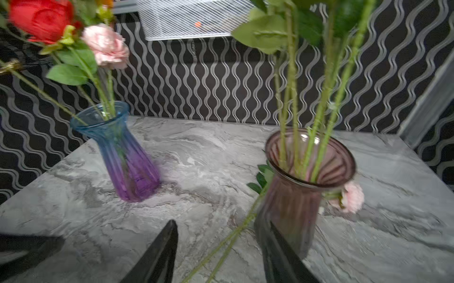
Q: The mauve vase at (x=131, y=169) or the brown vase at (x=290, y=204), farther from camera?
A: mauve vase
Q: open gripper how much for the pale pink flower at (x=104, y=41) (m)? Number only.
A: 0.057
